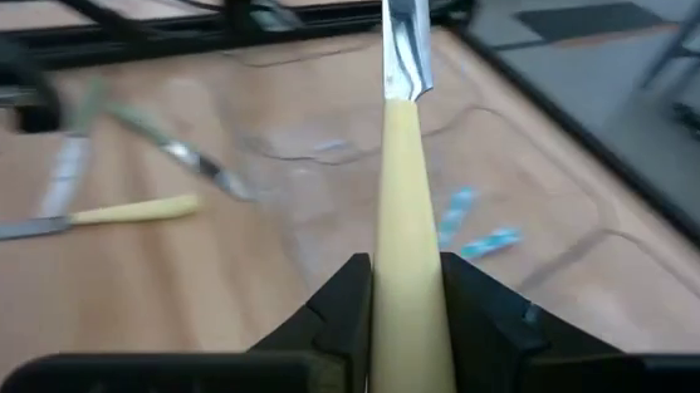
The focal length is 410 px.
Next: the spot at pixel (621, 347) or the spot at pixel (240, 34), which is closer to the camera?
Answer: spot at pixel (621, 347)
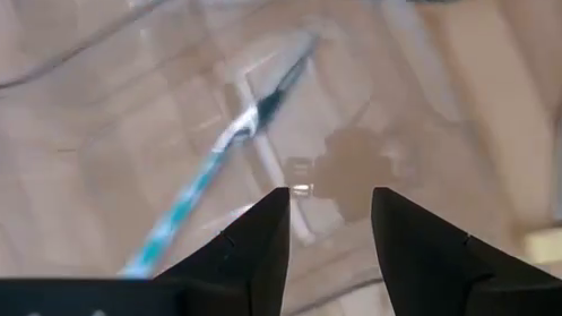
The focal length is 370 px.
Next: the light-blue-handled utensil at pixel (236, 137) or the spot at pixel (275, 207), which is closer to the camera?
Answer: spot at pixel (275, 207)
